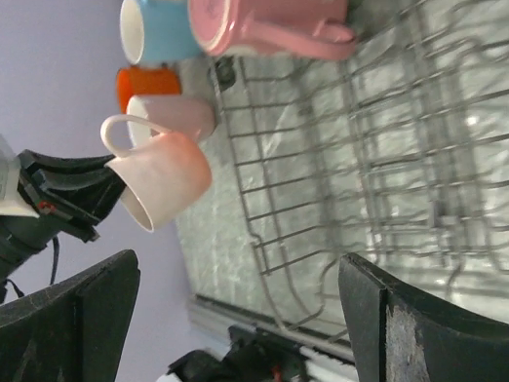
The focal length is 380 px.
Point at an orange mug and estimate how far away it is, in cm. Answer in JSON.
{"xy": [134, 81], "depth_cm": 60.4}
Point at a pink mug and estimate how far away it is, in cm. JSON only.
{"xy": [238, 18], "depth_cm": 29.4}
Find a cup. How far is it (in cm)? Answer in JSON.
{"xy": [164, 171], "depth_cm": 39.3}
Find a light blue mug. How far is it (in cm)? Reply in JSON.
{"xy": [155, 30], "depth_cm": 49.0}
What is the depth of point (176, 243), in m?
0.850
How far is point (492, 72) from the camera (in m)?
0.269
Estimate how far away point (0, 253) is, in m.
0.361
